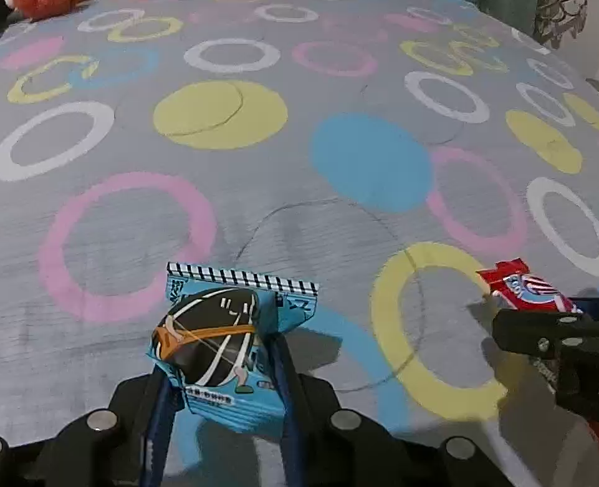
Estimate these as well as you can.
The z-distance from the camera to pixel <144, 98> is 0.292 metres.
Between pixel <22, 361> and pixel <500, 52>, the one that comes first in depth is pixel <22, 361>.
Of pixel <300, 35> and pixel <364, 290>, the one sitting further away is pixel <300, 35>.
